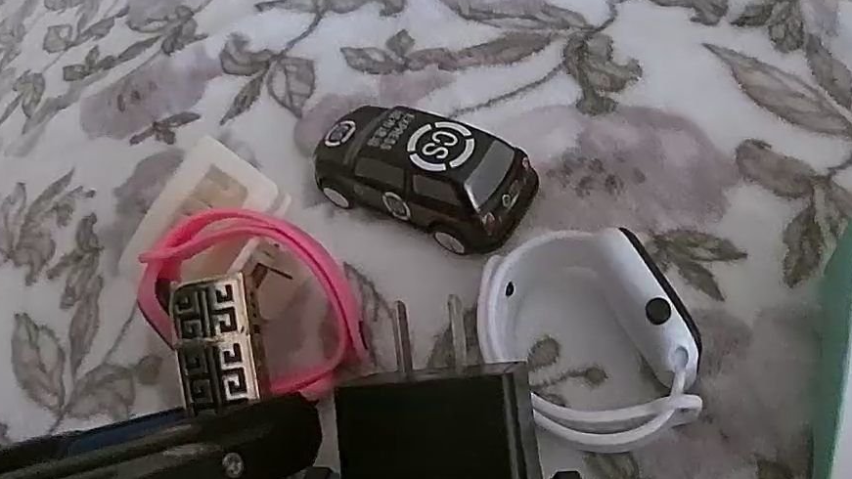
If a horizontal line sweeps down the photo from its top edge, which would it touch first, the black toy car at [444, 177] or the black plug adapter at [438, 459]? The black toy car
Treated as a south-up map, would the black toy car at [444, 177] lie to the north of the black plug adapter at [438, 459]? No
